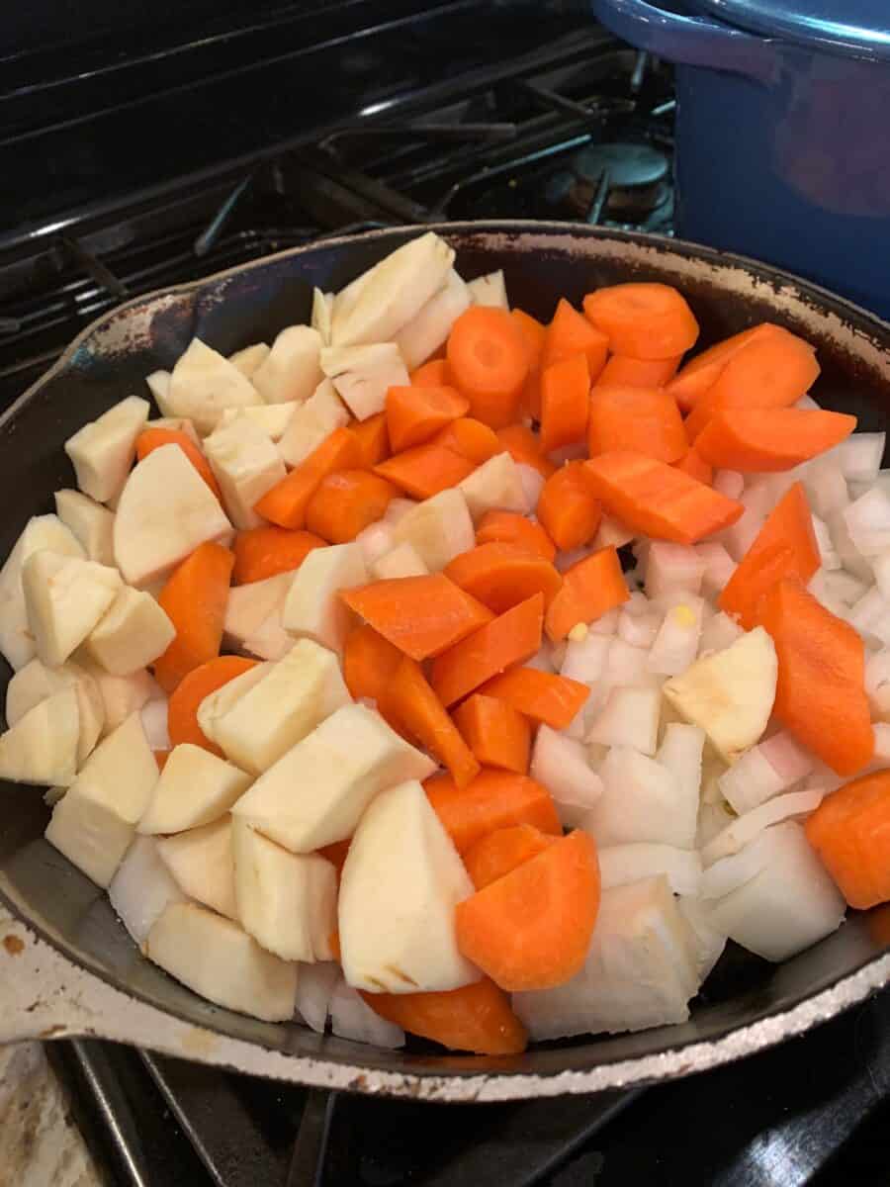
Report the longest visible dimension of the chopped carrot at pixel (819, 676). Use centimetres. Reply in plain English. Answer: Taking its longest dimension, the chopped carrot at pixel (819, 676) measures about 4.9 cm.
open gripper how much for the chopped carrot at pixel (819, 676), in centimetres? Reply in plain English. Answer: A grasp on the chopped carrot at pixel (819, 676) requires a jaw opening of about 2.2 cm.
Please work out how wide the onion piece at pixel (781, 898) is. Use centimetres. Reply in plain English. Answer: The estimated width of the onion piece at pixel (781, 898) is 2.7 cm.
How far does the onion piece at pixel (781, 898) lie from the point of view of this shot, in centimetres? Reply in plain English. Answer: From the lens, the onion piece at pixel (781, 898) is about 34.8 cm away.
